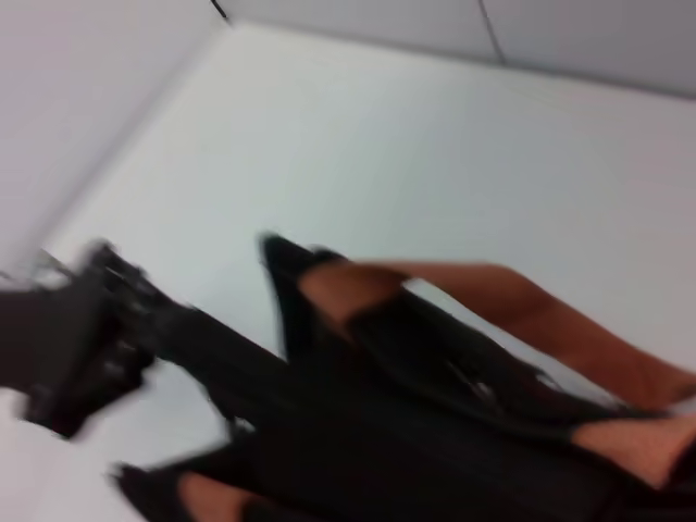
Q: Need depth of the spot at x=70, y=60 from the camera.
A: 0.699 meters
Q: What distance separates the spot at x=83, y=236 from the camera?
A: 0.748 meters
Q: How far is the spot at x=157, y=53 located from the spot at x=136, y=115?
A: 0.076 meters
Q: Estimate how far from the lens the spot at x=136, y=115 is.
A: 0.775 meters
Q: What is the direct line distance between the spot at x=83, y=236 and the spot at x=44, y=83?
A: 0.169 meters
Q: How far from the camera would you say the spot at x=44, y=83 is?
A: 0.684 meters
